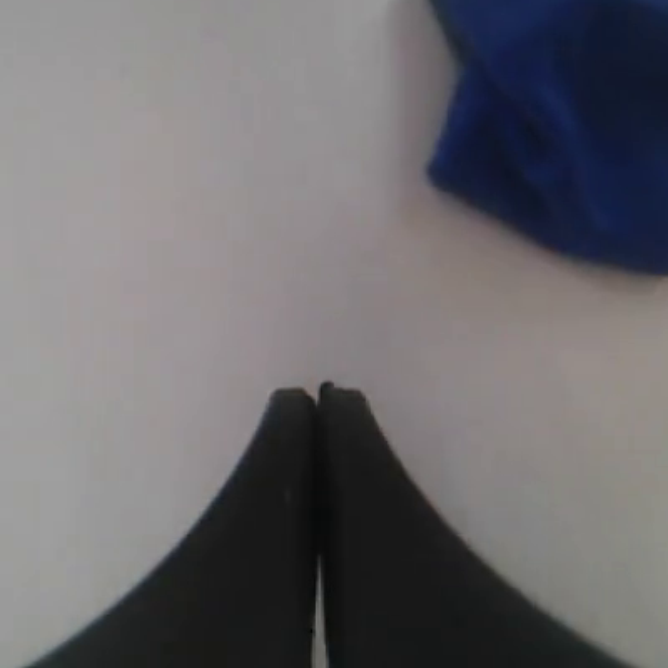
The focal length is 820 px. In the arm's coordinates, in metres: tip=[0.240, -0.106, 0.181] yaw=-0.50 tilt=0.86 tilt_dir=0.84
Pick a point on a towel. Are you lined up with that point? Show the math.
Towel: pixel (625, 86)
Where the gripper would land if lowered vertically: (166, 565)
Gap right in the picture ~ 0.206 m
Gap up in the picture ~ 0.225 m
Picture right, in the arm's axes = (cos(yaw), sin(yaw)) = (cos(-0.50), sin(-0.50)) = (0.878, -0.479)
Picture up, in the arm's axes = (-sin(yaw), cos(yaw)) = (0.479, 0.878)
Move = gap right * picture right + gap up * picture up = 0.206 * (0.878, -0.479) + 0.225 * (0.479, 0.878) = (0.289, 0.099) m
Goal = tip + move = (0.240, -0.106) + (0.289, 0.099) = (0.529, -0.007) m
Distance to move = sqrt(0.289**2 + 0.099**2) = 0.305 m
Lined up (within 0.02 m)? 0.305 >= 0.02, so no
